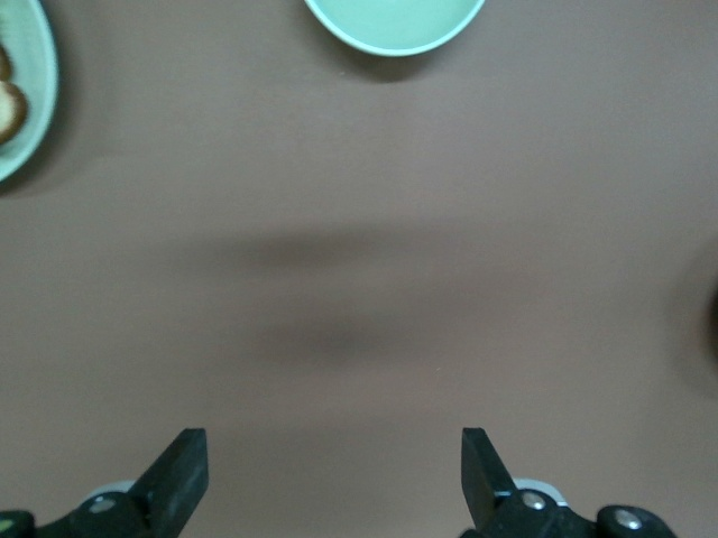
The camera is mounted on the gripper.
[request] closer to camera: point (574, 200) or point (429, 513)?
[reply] point (574, 200)
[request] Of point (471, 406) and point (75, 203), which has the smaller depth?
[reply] point (75, 203)
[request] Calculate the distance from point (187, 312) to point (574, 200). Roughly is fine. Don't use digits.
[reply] thirty-four centimetres
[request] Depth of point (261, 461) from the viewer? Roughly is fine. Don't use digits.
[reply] forty-one centimetres
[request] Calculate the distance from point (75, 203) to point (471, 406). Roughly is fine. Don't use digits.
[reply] thirty-eight centimetres
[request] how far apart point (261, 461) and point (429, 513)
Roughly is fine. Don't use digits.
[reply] eighteen centimetres
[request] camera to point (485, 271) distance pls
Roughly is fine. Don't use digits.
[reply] thirty-eight centimetres
